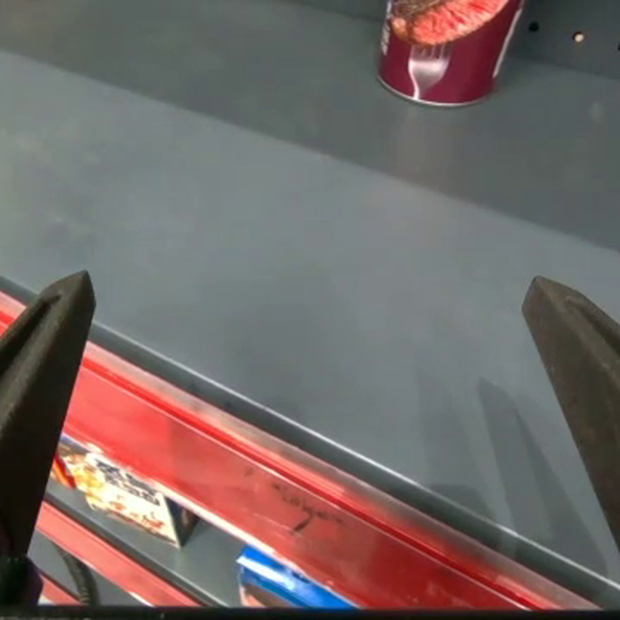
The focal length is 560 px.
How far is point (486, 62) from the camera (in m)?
0.33
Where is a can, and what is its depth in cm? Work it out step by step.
Position in the image: (445, 35)
Edge pixels: (381, 53), (503, 53)
Apparent size = 503 − 381 = 122 px
Real size ≈ 7.2 cm
Depth = focal length × real size ÷ apparent size = 560 × 7.2 ÷ 122 = 33.0 cm
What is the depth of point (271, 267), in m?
0.25
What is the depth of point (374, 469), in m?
0.19
